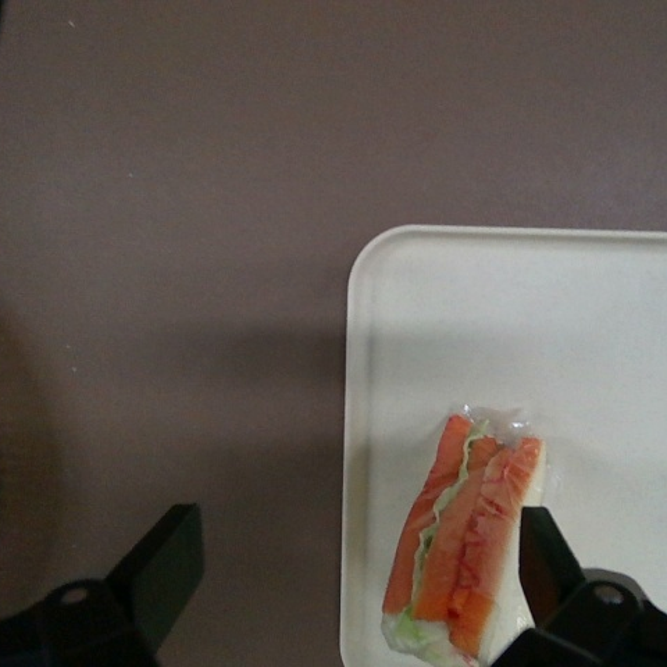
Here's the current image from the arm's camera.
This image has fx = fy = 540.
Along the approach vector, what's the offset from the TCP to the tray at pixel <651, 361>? 11.1 cm
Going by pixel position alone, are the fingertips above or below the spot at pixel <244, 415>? Below
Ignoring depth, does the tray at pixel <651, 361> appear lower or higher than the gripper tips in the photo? Higher
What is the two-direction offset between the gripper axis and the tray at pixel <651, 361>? Right: 13.6 cm and up: 2.4 cm
